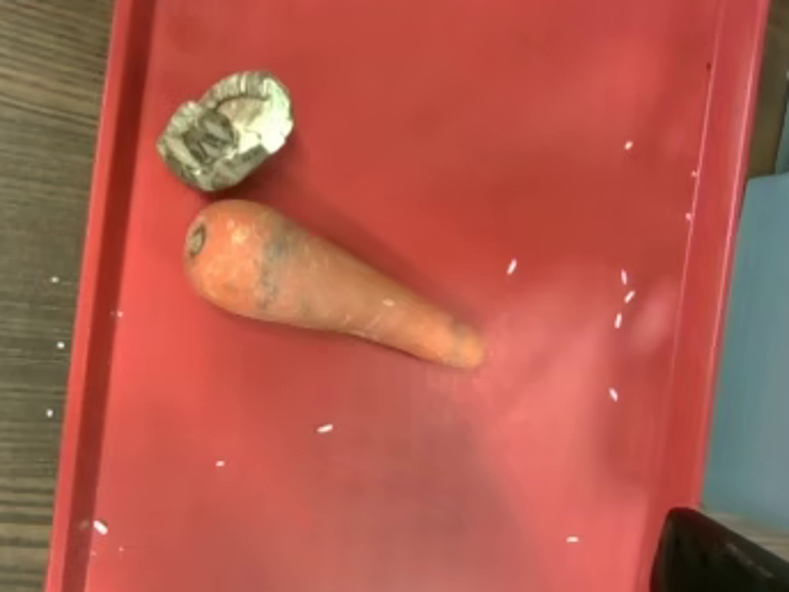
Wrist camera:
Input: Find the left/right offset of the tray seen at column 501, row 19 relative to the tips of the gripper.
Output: Right 7.9 cm.
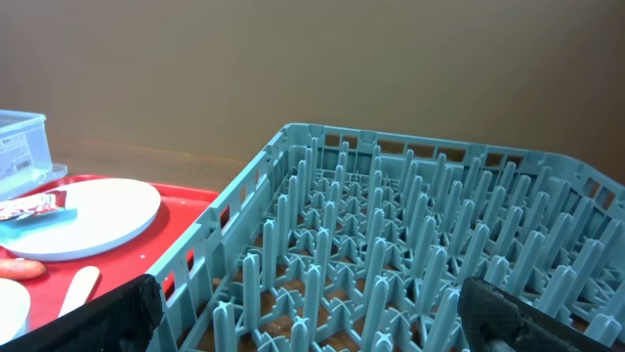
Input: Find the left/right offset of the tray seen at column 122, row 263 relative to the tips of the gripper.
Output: Left 22.0 cm.
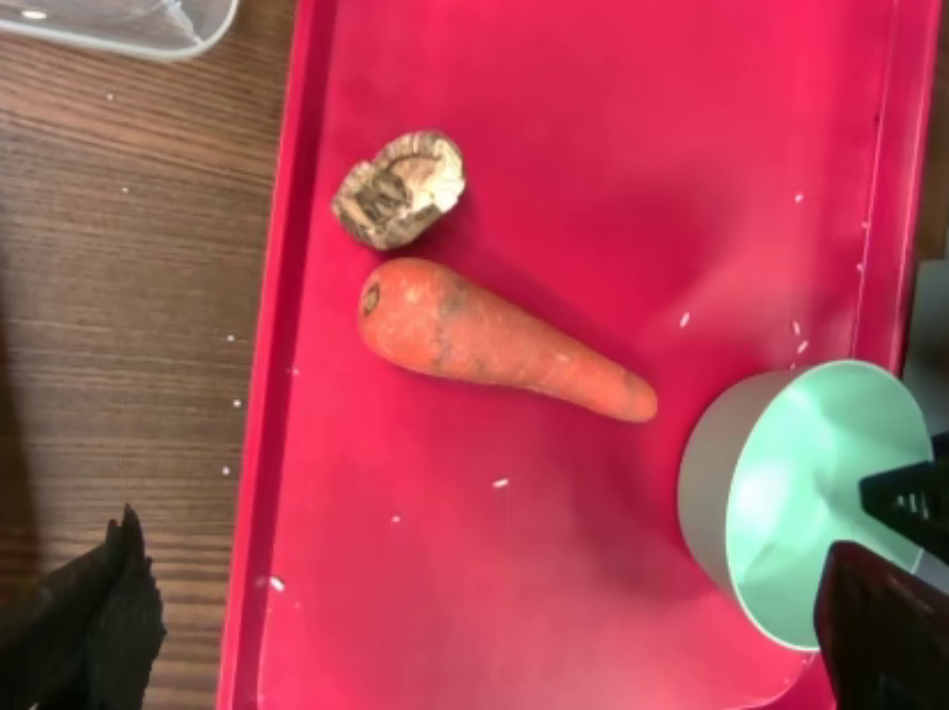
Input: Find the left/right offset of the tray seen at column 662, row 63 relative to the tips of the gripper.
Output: Right 7.4 cm.
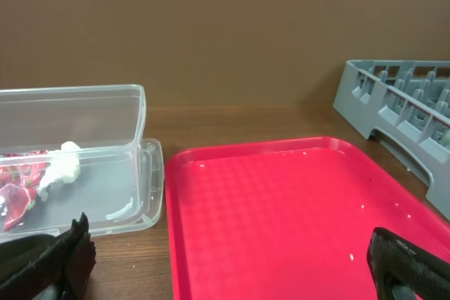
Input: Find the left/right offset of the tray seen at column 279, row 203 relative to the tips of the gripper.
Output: Right 6.1 cm.
